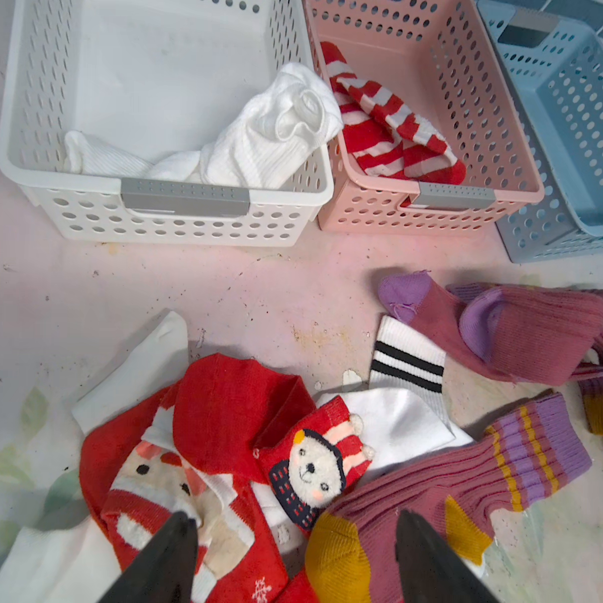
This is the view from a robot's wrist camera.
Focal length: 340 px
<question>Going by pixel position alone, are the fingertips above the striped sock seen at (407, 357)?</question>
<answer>No.</answer>
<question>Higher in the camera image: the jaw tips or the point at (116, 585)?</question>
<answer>In the camera image, the jaw tips appear higher than the point at (116, 585).</answer>
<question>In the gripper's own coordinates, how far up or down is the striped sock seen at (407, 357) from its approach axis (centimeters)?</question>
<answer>It's 8.5 centimetres down in the gripper's frame.</answer>
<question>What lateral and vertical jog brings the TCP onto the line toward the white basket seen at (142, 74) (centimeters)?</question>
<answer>Just 15.3 centimetres left and 14.3 centimetres up.</answer>
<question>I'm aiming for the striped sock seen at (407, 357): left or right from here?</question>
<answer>Right!</answer>
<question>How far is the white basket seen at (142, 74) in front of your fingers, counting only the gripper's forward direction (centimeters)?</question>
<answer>Estimated 34.2 centimetres.</answer>
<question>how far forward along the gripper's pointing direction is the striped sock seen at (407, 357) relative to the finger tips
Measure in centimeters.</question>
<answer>About 21.1 centimetres.</answer>
